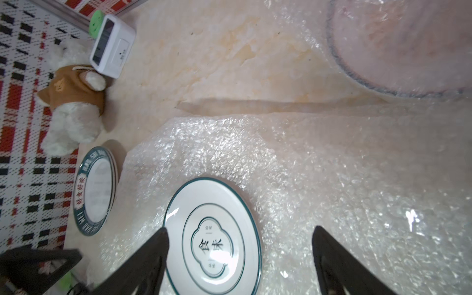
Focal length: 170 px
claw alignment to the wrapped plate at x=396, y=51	17.1 centimetres to the right and 9.4 centimetres up
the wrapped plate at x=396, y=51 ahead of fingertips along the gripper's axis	14.0 centimetres
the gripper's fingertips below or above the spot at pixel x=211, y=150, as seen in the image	below
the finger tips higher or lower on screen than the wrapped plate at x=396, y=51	lower
